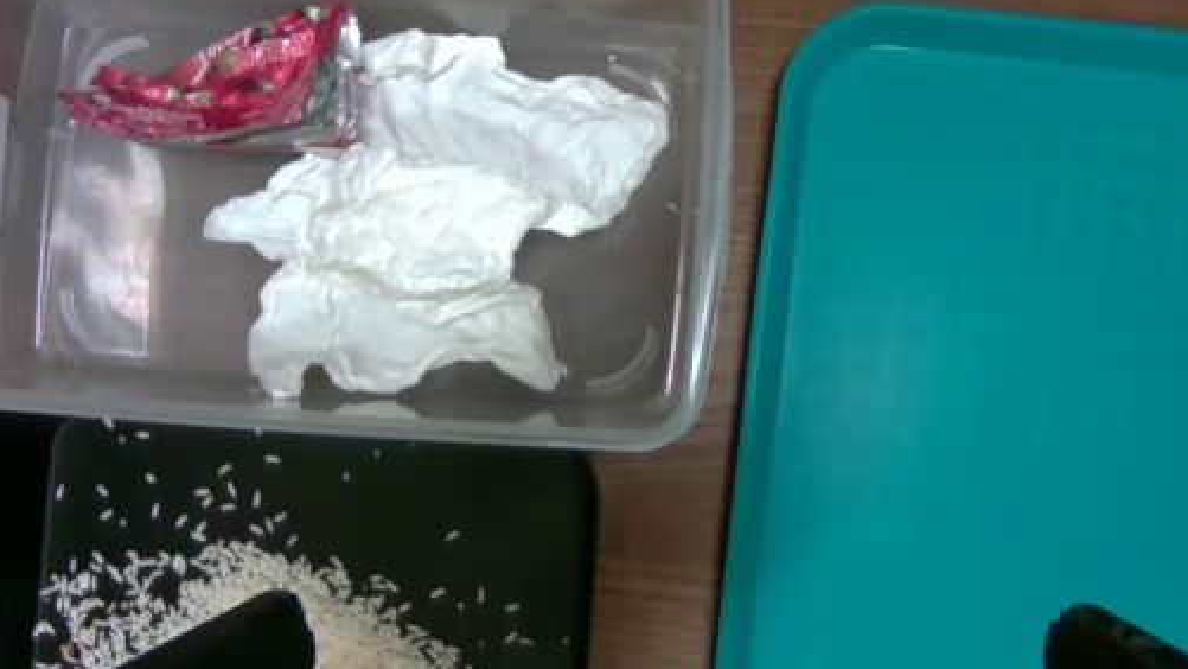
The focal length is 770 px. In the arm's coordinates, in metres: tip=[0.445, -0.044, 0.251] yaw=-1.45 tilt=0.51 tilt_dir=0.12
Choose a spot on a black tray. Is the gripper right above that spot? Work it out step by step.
Black tray: pixel (527, 553)
Spot straight below the gripper: (677, 467)
Offset right in the picture ≈ -0.066 m
Offset up in the picture ≈ -0.039 m
Picture right, in the arm's axes = (cos(yaw), sin(yaw)) = (cos(-1.45), sin(-1.45)) = (0.121, -0.993)
Picture up, in the arm's axes = (-sin(yaw), cos(yaw)) = (0.993, 0.121)
Move = offset right × picture right + offset up × picture up = -0.066 × (0.121, -0.993) + (-0.039) × (0.993, 0.121) = (-0.047, 0.061) m
New position = tip + move = (0.445, -0.044) + (-0.047, 0.061) = (0.398, 0.017) m
Distance to move = √((-0.047)² + 0.061²) = 0.077 m
Lined up (within 0.02 m)? 0.077 ≥ 0.02, so no
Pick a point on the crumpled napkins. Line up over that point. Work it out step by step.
Crumpled napkins: pixel (432, 207)
Spot straight below the gripper: (677, 467)
Offset right in the picture ≈ -0.098 m
Offset up in the picture ≈ 0.106 m
Picture right, in the arm's axes = (cos(yaw), sin(yaw)) = (cos(-1.45), sin(-1.45)) = (0.121, -0.993)
Picture up, in the arm's axes = (-sin(yaw), cos(yaw)) = (0.993, 0.121)
Move = offset right × picture right + offset up × picture up = -0.098 × (0.121, -0.993) + 0.106 × (0.993, 0.121) = (0.093, 0.110) m
New position = tip + move = (0.445, -0.044) + (0.093, 0.110) = (0.538, 0.066) m
Distance to move = √(0.093² + 0.110²) = 0.144 m
Lined up already (within 0.02 m)? 0.144 ≥ 0.02, so no
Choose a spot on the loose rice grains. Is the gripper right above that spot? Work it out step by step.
Loose rice grains: pixel (363, 655)
Spot straight below the gripper: (677, 467)
Offset right in the picture ≈ -0.139 m
Offset up in the picture ≈ -0.086 m
Picture right, in the arm's axes = (cos(yaw), sin(yaw)) = (cos(-1.45), sin(-1.45)) = (0.121, -0.993)
Picture up, in the arm's axes = (-sin(yaw), cos(yaw)) = (0.993, 0.121)
Move = offset right × picture right + offset up × picture up = -0.139 × (0.121, -0.993) + (-0.086) × (0.993, 0.121) = (-0.102, 0.128) m
New position = tip + move = (0.445, -0.044) + (-0.102, 0.128) = (0.343, 0.084) m
Distance to move = √((-0.102)² + 0.128²) = 0.164 m
Lined up (within 0.02 m)? 0.164 ≥ 0.02, so no
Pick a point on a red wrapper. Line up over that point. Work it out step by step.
Red wrapper: pixel (219, 72)
Spot straight below the gripper: (677, 467)
Offset right in the picture ≈ -0.194 m
Offset up in the picture ≈ 0.165 m
Picture right, in the arm's axes = (cos(yaw), sin(yaw)) = (cos(-1.45), sin(-1.45)) = (0.121, -0.993)
Picture up, in the arm's axes = (-sin(yaw), cos(yaw)) = (0.993, 0.121)
Move = offset right × picture right + offset up × picture up = -0.194 × (0.121, -0.993) + 0.165 × (0.993, 0.121) = (0.140, 0.213) m
New position = tip + move = (0.445, -0.044) + (0.140, 0.213) = (0.585, 0.169) m
Distance to move = √(0.140² + 0.213²) = 0.255 m
Lined up already (within 0.02 m)? 0.255 ≥ 0.02, so no
